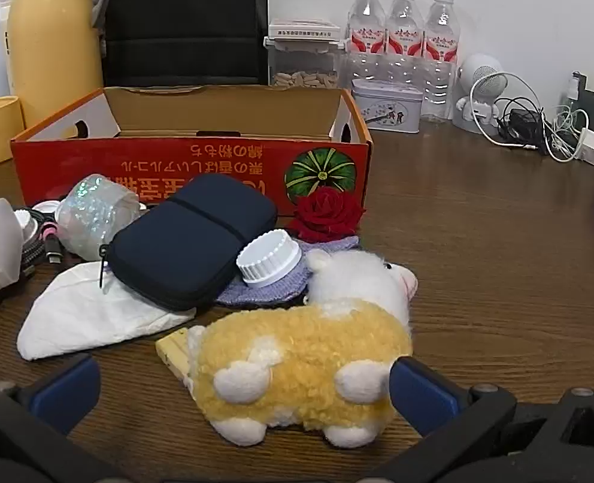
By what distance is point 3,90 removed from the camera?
2.544 feet

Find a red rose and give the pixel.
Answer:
[327, 211]

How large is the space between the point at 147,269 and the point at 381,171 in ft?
1.069

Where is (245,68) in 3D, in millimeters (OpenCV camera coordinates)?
(-73, -259, 629)

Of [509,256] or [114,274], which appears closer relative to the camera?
[114,274]

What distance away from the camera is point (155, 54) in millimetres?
629

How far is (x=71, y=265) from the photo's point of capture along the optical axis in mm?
302

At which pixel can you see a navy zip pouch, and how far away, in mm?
(198, 241), 273 mm

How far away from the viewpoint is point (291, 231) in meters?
0.352

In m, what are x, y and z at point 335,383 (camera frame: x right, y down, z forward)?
(0.016, 0.056, 0.170)

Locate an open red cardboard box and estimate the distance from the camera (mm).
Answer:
(186, 169), 359 mm

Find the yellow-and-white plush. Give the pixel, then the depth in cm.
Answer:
[300,361], 17.7 cm

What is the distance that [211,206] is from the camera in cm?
30.3

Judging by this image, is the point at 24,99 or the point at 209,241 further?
the point at 24,99

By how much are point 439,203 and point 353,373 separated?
30.4cm

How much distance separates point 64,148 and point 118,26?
15.03 inches

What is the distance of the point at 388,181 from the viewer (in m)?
0.470

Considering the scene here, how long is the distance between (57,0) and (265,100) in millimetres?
321

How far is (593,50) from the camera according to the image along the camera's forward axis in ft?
2.109

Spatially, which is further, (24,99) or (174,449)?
(24,99)

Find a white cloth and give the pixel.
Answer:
(90,313)

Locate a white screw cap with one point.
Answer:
(270,262)

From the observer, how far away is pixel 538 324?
27.7cm
